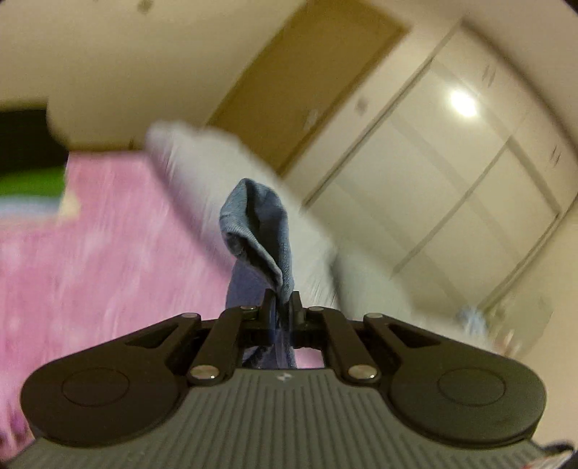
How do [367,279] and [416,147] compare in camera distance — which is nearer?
[367,279]

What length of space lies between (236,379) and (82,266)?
0.56 metres

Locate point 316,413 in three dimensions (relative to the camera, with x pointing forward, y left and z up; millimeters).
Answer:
(47, -6, -38)

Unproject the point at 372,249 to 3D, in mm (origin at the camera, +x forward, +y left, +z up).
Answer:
(1969, -650, -136)

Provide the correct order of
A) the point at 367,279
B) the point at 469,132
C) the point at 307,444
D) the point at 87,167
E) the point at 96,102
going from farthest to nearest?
the point at 469,132 → the point at 96,102 → the point at 367,279 → the point at 87,167 → the point at 307,444

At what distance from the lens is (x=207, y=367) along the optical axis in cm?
6.1

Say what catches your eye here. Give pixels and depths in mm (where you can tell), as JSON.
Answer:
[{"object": "pink bedspread", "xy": [90, 252], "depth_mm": 469}, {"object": "blue denim garment", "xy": [259, 223]}]

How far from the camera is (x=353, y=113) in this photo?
175.9cm

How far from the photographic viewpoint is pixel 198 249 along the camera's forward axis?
2.476 ft

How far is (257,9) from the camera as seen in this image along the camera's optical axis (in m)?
1.36

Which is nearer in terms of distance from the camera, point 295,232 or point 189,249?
point 189,249

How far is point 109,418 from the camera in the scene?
0.120ft

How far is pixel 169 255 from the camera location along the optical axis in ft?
2.14

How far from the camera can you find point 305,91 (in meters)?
1.77

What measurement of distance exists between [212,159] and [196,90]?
1.12 meters

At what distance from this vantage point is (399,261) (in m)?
1.93

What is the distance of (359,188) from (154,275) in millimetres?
1620

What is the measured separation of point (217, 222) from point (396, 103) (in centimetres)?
161.1
